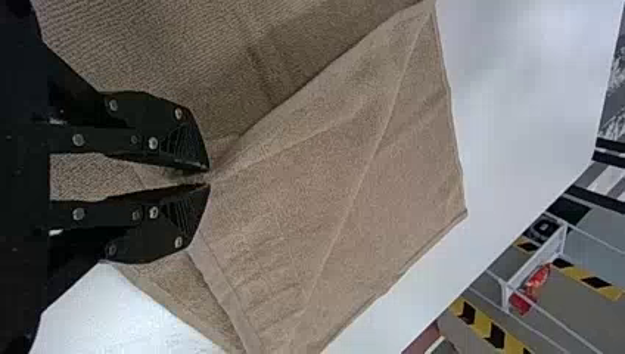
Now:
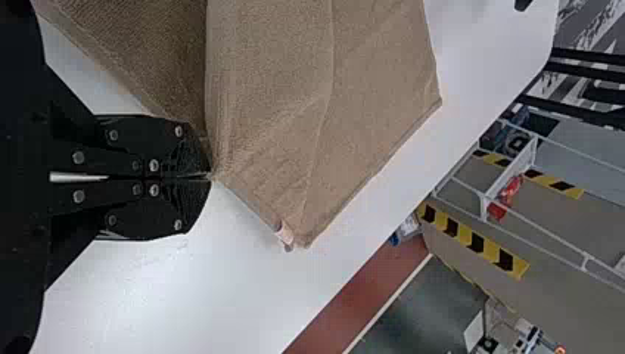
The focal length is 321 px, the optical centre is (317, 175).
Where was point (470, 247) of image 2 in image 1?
[489, 339]
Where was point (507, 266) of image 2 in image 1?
out of view
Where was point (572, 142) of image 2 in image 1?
[606, 234]
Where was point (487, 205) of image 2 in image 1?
[509, 296]
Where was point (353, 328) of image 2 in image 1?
out of view
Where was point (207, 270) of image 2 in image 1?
out of view
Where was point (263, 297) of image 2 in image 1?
out of view
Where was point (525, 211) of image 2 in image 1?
[553, 307]
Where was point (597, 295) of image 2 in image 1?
out of view
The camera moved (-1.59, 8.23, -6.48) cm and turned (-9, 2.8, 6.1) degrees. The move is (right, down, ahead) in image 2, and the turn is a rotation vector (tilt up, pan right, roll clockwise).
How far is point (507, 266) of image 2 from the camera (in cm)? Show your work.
Same point in image 1: out of view, so can't triangulate
Depth by eye: about 193.8 cm
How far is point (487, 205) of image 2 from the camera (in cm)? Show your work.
Same point in image 1: (509, 296)
Lens distortion: small
Without the rotation = (509, 296) rotated by (9, -2.8, -6.1) degrees = (490, 220)
Shift in y = 220 - 205 = 15 px
Pixels from centre = 220 - 175 = 45 px
Depth = (focal length * move down - pixels from centre * move ahead) / shift = (321 * 8.23 - 45 * (-6.48)) / 15 = (2641.83 - (-291.6)) / 15 = 2933.43 / 15 = 195.6 cm
